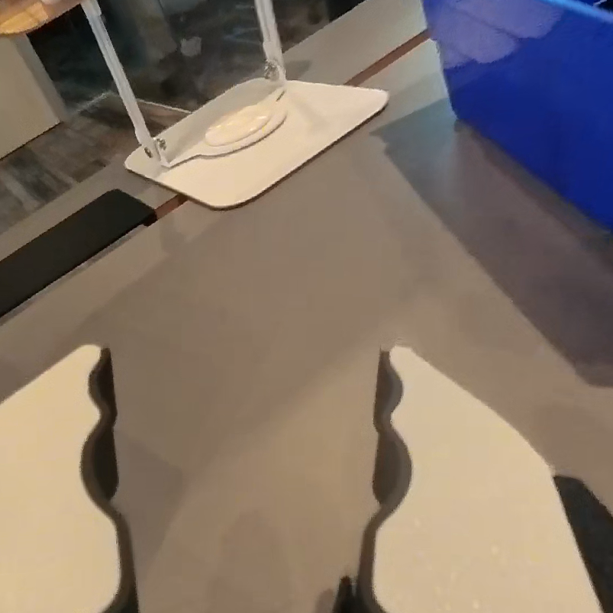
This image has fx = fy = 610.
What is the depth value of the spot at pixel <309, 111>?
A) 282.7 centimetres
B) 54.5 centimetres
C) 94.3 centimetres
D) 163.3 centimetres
B
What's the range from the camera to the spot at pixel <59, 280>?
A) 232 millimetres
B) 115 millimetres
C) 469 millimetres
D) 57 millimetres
C
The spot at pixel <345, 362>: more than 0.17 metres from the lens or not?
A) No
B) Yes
B
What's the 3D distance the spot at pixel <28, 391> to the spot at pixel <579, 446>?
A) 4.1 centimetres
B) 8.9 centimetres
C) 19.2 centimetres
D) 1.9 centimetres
C
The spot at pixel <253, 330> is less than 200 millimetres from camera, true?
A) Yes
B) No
B
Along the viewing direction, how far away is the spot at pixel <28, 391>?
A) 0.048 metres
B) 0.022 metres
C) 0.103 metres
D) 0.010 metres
C
